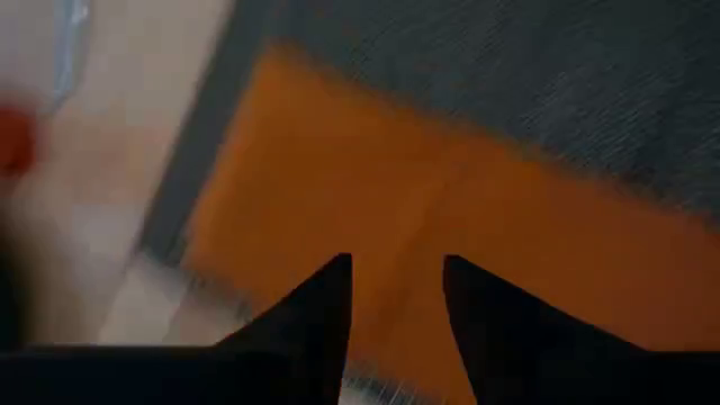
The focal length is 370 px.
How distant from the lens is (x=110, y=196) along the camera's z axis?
0.240 metres

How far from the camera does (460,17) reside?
0.601 feet

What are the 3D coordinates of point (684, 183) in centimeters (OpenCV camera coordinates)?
(14.2, -1.0, 16.0)

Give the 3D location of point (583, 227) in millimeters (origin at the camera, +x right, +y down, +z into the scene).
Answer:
(103, 10, 169)

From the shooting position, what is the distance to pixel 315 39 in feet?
0.661

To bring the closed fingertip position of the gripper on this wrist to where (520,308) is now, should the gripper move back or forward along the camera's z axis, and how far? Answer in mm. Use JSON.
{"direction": "back", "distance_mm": 39}

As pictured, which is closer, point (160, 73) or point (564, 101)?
point (564, 101)

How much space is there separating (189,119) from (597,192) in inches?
8.94

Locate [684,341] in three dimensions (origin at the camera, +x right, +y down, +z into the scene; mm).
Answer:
(142, 60, 159)

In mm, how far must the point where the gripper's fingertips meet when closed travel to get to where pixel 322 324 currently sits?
48

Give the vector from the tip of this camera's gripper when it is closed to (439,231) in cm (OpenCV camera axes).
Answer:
(2.9, -0.6, 7.6)

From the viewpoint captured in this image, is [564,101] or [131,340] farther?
[131,340]

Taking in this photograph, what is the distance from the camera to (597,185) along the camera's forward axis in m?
0.168

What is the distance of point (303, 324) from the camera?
0.064m

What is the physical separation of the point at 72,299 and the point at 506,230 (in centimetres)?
28.5

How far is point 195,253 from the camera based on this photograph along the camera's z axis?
0.730 ft

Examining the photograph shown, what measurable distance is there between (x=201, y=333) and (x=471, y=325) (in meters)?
0.194

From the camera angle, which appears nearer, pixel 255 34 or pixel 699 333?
pixel 699 333

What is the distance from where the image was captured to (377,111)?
0.195m

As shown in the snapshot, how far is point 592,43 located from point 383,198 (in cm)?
12.3

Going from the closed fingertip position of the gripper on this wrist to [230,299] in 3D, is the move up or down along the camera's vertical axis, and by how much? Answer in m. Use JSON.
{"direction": "down", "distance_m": 0.037}

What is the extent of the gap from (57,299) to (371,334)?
0.745ft

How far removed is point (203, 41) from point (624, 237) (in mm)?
251

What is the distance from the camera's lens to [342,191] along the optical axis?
7.81 inches

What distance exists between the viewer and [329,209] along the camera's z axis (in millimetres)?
200
